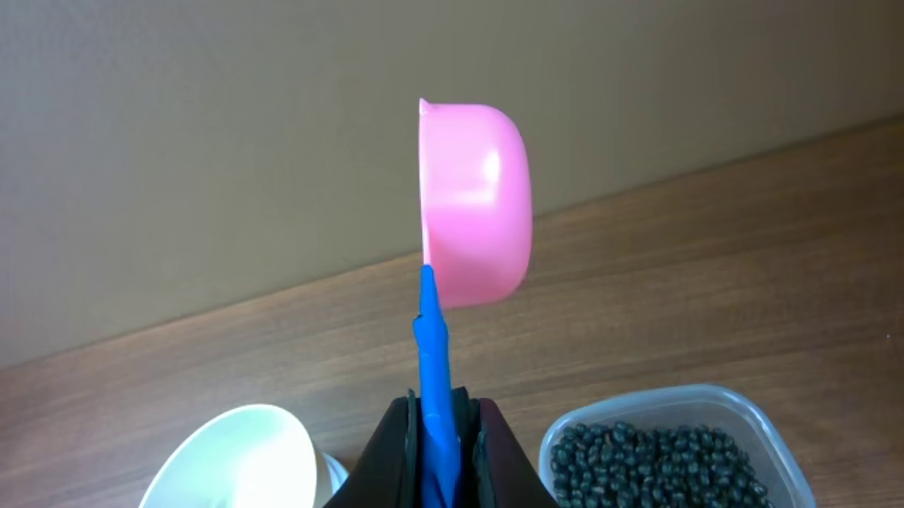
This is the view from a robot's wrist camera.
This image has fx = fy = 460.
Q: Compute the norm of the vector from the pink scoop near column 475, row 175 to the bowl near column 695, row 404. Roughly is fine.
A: Approximately 0.30 metres.
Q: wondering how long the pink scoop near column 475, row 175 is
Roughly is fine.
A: Approximately 0.06 metres.
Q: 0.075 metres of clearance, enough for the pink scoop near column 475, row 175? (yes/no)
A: Yes.
